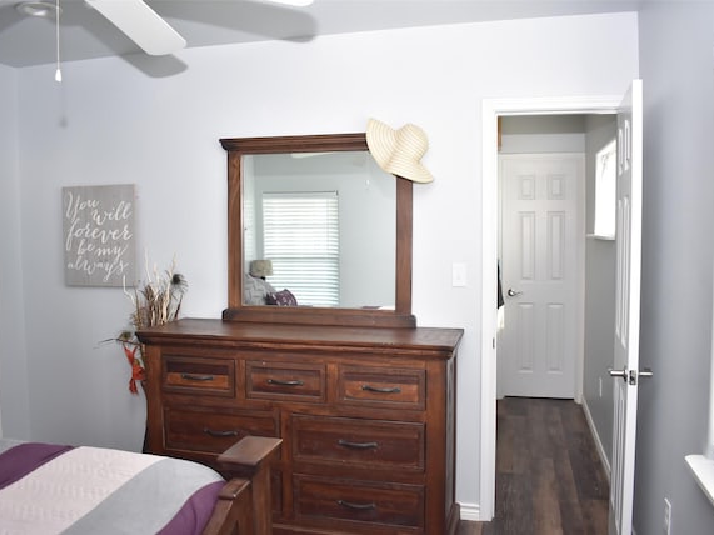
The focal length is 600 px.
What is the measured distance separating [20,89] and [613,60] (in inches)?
125

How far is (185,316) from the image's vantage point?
320cm

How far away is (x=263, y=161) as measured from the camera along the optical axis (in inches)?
120

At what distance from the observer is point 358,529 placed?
2.53m

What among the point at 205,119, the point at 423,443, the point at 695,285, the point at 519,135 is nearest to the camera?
the point at 695,285

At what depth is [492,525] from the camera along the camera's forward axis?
2825 millimetres

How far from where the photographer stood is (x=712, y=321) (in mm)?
1667

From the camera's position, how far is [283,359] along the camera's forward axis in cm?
258

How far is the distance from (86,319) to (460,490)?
7.40ft

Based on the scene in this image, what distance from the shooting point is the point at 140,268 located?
3.28m

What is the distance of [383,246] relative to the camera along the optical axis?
292 cm

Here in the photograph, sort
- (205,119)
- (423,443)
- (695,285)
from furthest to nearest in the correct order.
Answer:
1. (205,119)
2. (423,443)
3. (695,285)

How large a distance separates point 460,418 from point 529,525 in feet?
1.95

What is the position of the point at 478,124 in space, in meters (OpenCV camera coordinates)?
(0.57, -0.67, 2.79)

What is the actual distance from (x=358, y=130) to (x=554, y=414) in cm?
283

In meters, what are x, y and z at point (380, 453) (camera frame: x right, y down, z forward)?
(0.10, 0.78, 2.49)

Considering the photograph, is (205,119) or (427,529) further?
(205,119)

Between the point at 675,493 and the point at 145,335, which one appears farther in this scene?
the point at 145,335

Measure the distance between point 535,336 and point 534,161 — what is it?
142 centimetres

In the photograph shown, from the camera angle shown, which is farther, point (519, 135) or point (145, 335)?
point (519, 135)

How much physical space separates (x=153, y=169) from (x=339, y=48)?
3.92 ft

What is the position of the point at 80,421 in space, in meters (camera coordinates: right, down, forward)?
(-1.60, 0.90, 3.45)

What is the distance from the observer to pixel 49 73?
3360 millimetres
